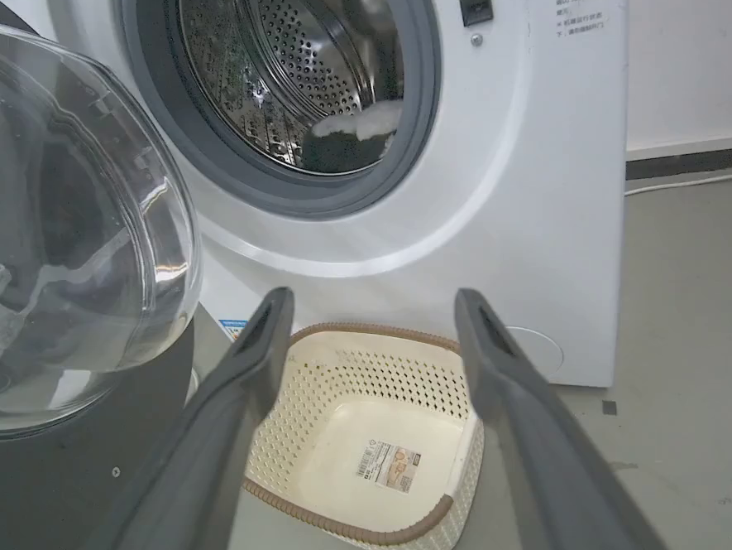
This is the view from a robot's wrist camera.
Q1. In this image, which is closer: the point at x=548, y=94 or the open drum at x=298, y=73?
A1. The point at x=548, y=94

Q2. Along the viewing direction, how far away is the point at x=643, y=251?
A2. 0.702 m

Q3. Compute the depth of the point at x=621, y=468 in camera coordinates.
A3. 0.467 m

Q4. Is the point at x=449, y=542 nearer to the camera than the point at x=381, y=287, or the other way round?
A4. The point at x=449, y=542

